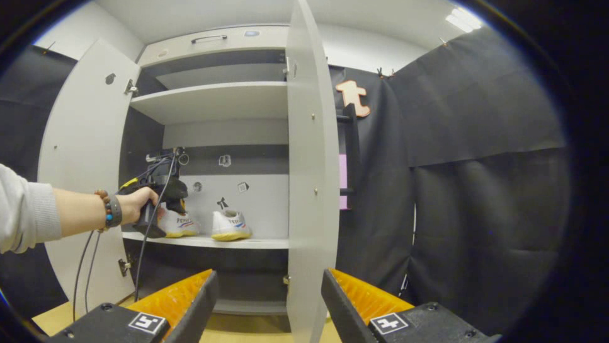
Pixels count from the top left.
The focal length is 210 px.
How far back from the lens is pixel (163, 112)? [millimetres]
537
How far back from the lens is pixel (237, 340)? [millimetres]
333
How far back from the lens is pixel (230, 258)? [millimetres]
630
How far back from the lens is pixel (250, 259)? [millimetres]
642
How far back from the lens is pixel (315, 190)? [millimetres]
230
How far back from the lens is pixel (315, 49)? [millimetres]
218
